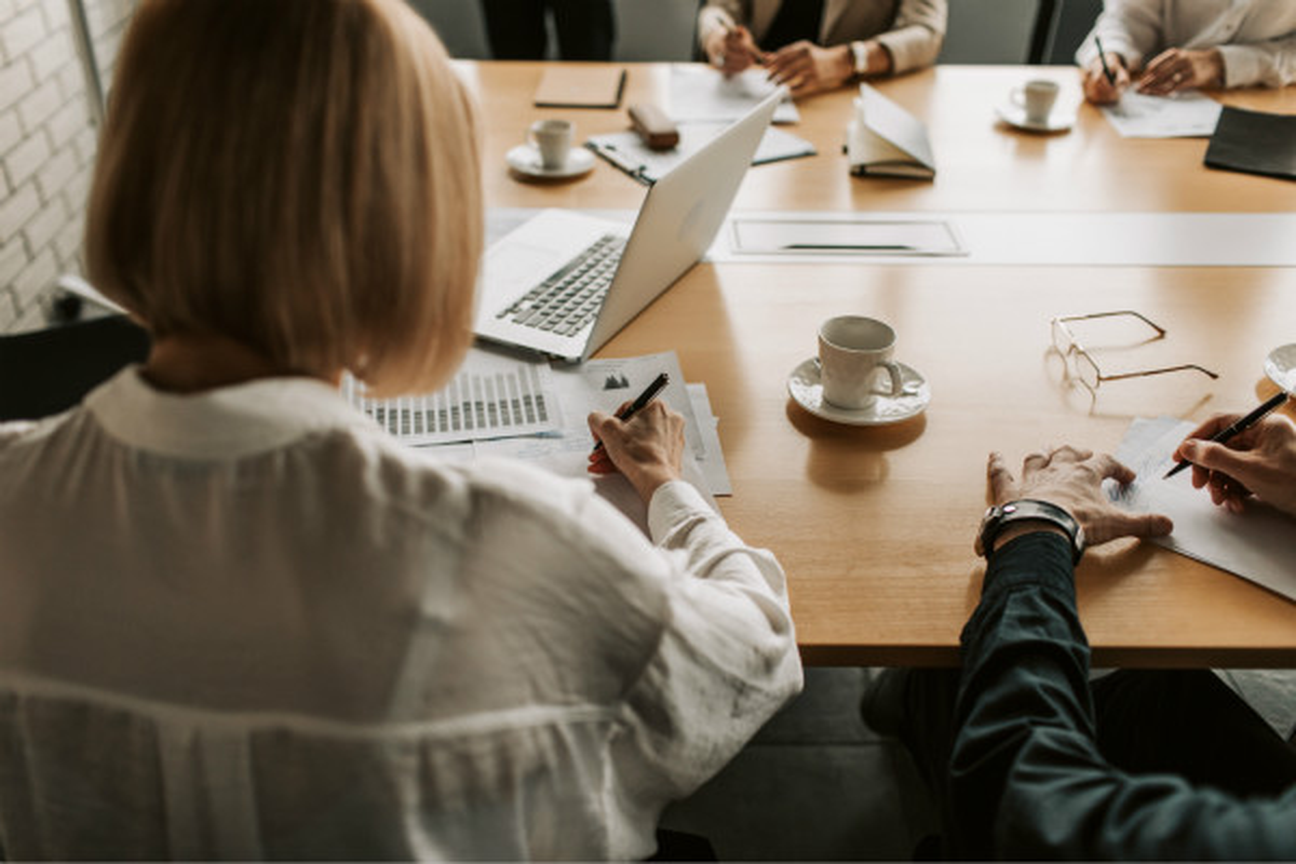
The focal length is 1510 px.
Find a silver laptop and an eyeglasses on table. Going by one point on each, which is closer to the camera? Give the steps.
Silver laptop: pixel (610, 262), depth ≈ 168.9 cm
Eyeglasses on table: pixel (1089, 363), depth ≈ 150.2 cm
Comparison: 150.2 < 168.9
Closer to the camera: eyeglasses on table
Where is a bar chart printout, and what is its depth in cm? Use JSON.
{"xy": [469, 402], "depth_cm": 144.0}
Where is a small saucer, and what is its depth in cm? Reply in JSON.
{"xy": [862, 415], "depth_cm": 141.8}
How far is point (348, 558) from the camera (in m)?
0.927
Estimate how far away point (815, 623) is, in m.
1.213
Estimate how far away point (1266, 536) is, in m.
1.289
